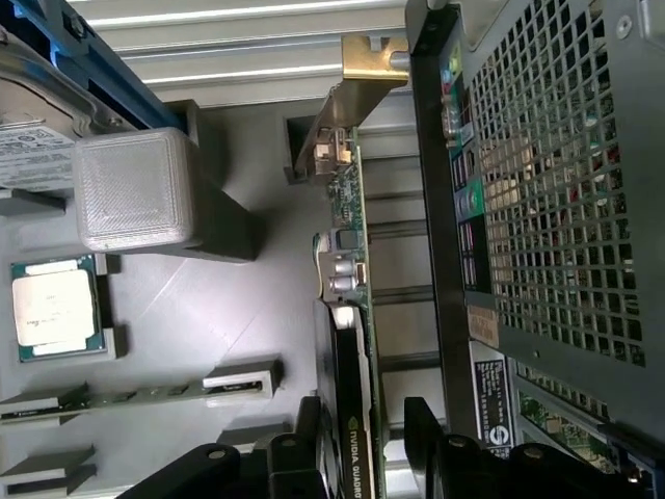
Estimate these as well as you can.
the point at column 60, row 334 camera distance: 22 cm
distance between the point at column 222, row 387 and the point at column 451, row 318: 13 cm
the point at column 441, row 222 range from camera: 23 cm
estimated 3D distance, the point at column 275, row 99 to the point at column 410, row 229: 11 cm
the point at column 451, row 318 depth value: 22 cm
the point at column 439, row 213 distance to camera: 23 cm
